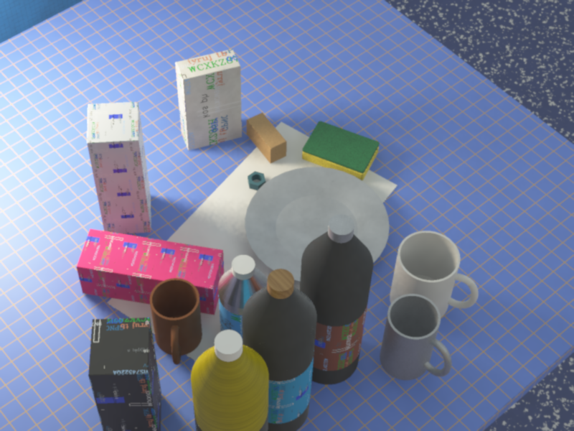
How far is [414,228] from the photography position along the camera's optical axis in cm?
161.9

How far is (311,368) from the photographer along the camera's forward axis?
132.2 cm

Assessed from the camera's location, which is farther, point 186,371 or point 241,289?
point 186,371

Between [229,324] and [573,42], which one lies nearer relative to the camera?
[229,324]

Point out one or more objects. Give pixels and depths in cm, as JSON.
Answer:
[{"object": "box", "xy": [125, 374], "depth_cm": 123.9}, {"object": "mug", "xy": [174, 305], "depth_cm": 149.0}]

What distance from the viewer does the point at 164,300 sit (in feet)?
4.820

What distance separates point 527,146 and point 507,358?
1.309ft

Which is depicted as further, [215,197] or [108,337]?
[215,197]

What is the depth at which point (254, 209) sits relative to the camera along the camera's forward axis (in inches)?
63.52

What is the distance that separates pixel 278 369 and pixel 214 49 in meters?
0.751

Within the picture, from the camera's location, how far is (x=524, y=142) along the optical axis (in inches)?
68.04

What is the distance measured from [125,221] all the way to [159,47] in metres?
0.397

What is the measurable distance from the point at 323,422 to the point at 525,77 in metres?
1.903

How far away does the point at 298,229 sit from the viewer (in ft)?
5.271

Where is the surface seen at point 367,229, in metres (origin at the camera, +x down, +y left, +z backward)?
(0.021, -0.120, -1.603)

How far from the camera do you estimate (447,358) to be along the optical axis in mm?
1390

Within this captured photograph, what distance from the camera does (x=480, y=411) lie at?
143.9cm

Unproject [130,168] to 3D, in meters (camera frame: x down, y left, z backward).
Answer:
(-0.065, 0.218, -1.480)
